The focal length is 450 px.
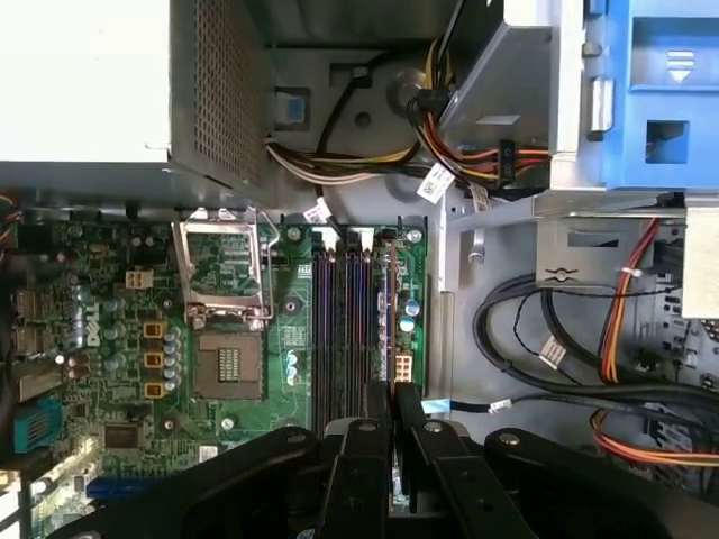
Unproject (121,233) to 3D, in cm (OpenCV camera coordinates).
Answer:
(-14.4, -2.5, 26.5)

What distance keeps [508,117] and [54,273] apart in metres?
0.270

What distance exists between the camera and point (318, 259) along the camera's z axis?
26.0 cm

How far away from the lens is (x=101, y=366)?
0.890ft

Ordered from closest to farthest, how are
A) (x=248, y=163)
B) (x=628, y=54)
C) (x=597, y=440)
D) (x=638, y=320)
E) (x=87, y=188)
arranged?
(x=628, y=54) → (x=87, y=188) → (x=248, y=163) → (x=597, y=440) → (x=638, y=320)

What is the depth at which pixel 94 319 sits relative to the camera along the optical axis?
0.269 meters

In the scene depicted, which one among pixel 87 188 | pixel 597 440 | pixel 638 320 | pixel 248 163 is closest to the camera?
pixel 87 188

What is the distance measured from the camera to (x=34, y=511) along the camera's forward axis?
0.909ft

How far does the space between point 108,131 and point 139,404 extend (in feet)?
0.666

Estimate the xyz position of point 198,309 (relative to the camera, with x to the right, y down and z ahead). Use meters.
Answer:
(-0.097, 0.021, 0.264)

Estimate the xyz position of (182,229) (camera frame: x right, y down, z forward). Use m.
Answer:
(-0.099, -0.025, 0.245)

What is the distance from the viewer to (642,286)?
28.3 centimetres

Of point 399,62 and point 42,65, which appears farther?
point 399,62

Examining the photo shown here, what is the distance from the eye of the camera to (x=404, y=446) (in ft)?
0.412

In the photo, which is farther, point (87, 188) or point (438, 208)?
point (438, 208)

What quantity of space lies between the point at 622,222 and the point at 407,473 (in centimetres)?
17.7

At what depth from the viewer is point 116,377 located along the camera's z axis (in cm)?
27.2

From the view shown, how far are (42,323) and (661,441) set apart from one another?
393mm

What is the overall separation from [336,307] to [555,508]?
0.180 metres

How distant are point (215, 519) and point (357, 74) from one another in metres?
0.249

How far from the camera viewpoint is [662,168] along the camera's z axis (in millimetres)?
112

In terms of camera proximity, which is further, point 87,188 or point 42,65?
point 87,188

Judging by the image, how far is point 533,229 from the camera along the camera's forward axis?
0.279 m
